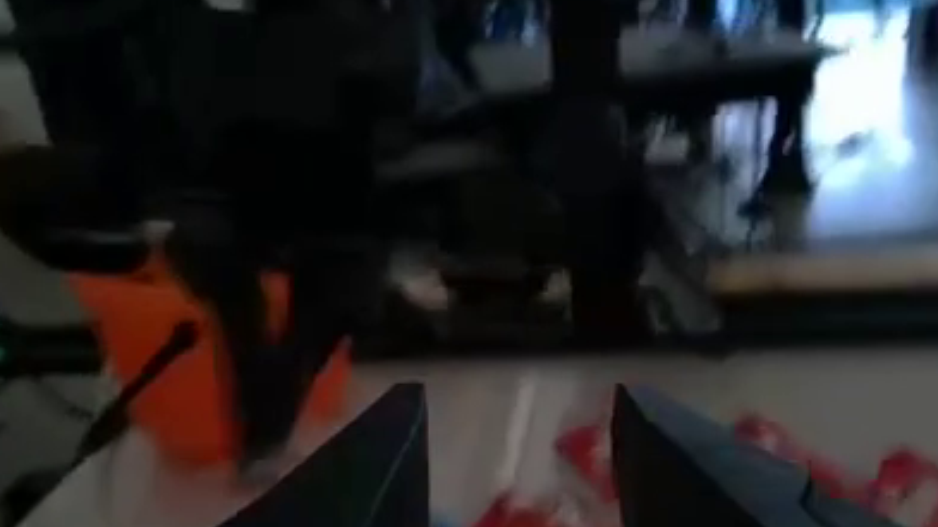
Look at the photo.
To be level with the small orange bucket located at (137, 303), the gripper must still advance 0.322 m.
The side-to-side move that centers the gripper on the red packet located at (922, 497) is 0.221 m right.
The gripper's remaining advance to be level with the red packet located at (922, 497) is 0.226 m.
Measured sideways from the fingers, the position of the small orange bucket is 0.195 m left.
Looking through the wrist camera, the vertical separation between the gripper's forward line and the red packet located at (922, 497) is 0.178 m down.
